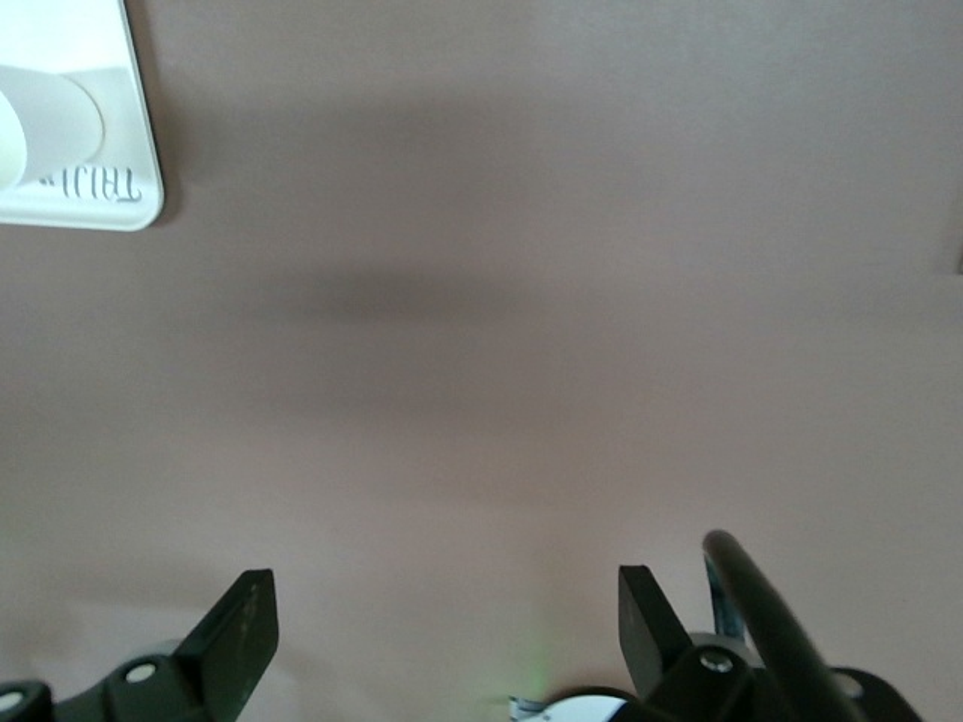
How far left/right, up/down and in/out from the fingertips is the white IKEA cup at (x=51, y=128)? Measure in m. 0.257 left, 0.182 up and 0.221 forward
